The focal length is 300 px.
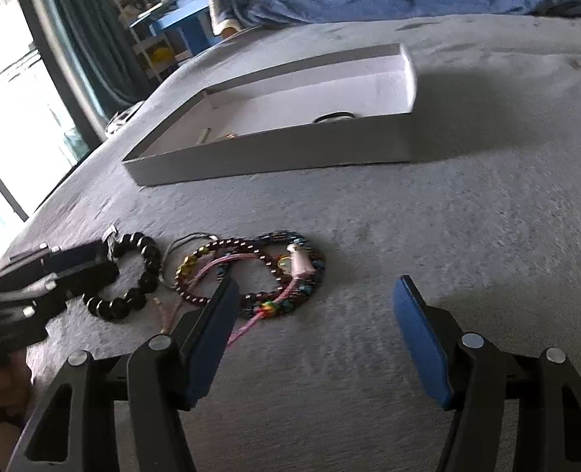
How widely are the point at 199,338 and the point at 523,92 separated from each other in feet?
1.07

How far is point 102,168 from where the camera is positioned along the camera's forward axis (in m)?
0.42

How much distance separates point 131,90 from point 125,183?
1.91 meters

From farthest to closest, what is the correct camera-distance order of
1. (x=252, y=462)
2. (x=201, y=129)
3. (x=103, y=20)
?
(x=103, y=20)
(x=201, y=129)
(x=252, y=462)

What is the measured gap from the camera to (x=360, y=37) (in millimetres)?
481

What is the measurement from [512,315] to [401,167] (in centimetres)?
12.2

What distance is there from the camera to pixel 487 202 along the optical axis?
143 millimetres

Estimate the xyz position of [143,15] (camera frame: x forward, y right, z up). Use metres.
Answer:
(1.196, -0.862, 1.196)

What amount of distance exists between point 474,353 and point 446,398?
0.59 inches

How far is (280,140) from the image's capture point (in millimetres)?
205

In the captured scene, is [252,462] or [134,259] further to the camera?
[134,259]

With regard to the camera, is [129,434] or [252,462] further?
[129,434]

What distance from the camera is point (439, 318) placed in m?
0.08

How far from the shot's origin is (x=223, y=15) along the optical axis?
87.0 cm

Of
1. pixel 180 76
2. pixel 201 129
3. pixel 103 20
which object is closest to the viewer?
pixel 201 129

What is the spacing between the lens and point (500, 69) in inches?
9.88

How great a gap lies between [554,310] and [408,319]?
7.3cm

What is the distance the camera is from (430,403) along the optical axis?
0.296ft

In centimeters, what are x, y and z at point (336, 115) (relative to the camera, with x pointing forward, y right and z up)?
(26.0, 4.2, 11.1)

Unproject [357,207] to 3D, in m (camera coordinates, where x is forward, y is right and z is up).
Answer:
(0.177, 0.040, 0.017)

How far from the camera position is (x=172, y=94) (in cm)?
59.7

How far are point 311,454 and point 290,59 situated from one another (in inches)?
22.77

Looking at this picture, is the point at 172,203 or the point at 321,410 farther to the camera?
the point at 172,203
